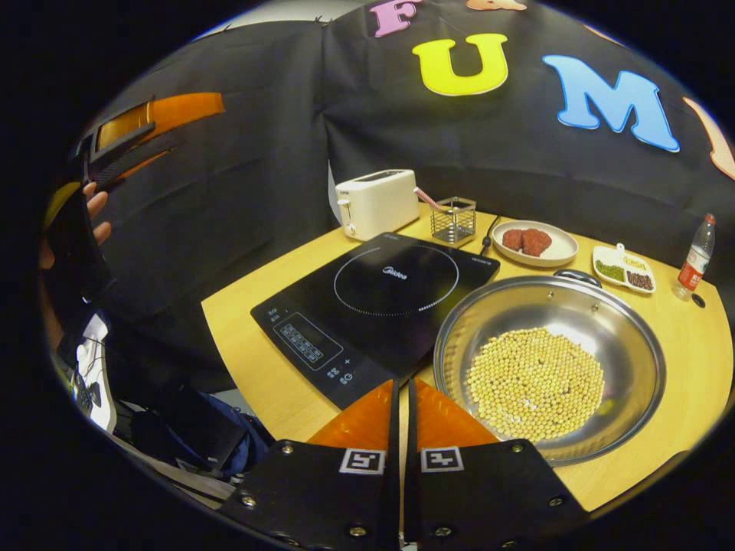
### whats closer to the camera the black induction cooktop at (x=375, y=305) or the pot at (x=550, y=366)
the pot

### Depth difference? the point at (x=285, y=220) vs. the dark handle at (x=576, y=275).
approximately 87.3 centimeters

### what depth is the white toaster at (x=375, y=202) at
approximately 57.6 centimeters

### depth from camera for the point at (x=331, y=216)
approximately 108.7 centimeters

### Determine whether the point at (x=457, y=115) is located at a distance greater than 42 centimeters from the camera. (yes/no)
yes

